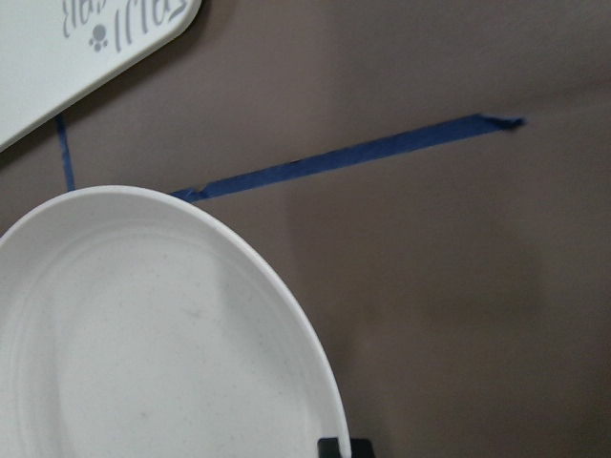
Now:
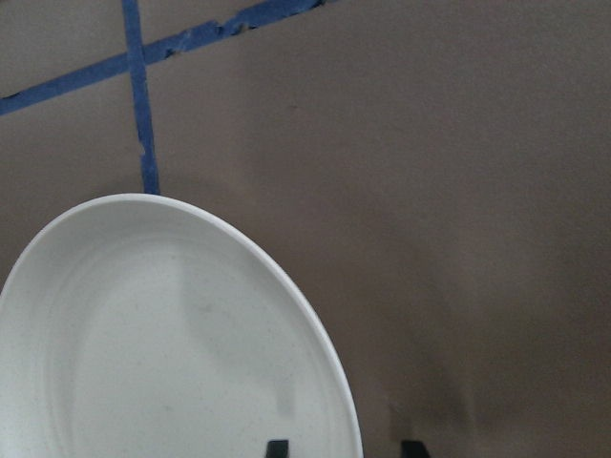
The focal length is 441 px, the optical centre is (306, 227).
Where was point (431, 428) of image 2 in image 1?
out of view
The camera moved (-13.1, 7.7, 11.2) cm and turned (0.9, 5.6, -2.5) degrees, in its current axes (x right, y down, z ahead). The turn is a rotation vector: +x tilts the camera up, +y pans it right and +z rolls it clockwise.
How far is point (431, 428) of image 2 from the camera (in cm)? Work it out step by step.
Same point in image 1: out of view, so can't triangulate
Depth ≈ 16.8 cm
